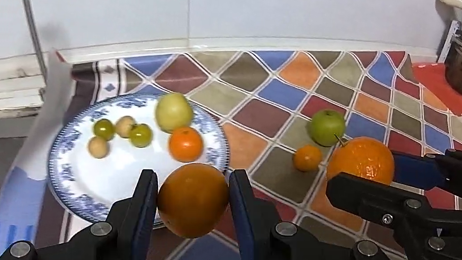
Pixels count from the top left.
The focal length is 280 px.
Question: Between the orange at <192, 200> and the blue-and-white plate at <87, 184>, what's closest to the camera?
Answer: The orange

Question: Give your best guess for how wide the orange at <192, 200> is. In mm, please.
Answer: Approximately 29 mm

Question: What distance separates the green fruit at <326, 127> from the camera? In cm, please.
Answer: Approximately 32.2 cm

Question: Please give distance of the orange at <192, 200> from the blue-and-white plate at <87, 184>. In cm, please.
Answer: Approximately 21.5 cm

